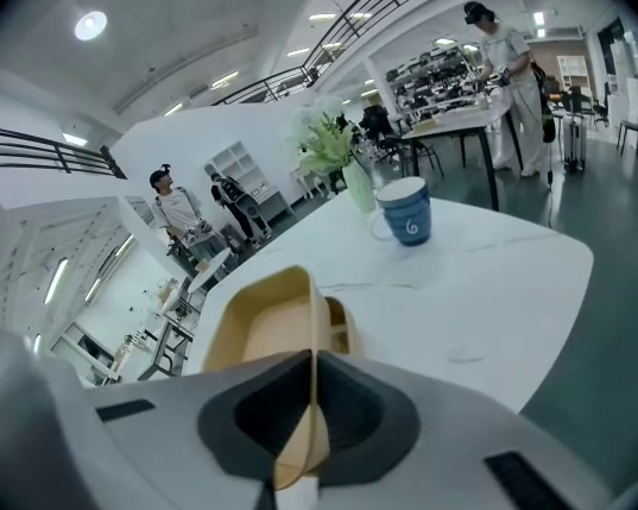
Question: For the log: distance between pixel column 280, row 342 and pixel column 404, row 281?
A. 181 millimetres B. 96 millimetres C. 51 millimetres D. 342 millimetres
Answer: A

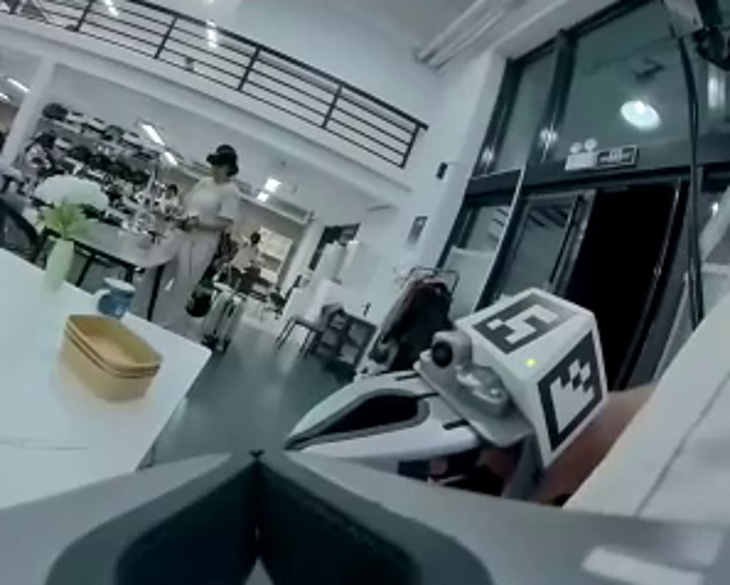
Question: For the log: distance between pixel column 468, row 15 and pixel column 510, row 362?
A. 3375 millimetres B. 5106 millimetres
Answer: B

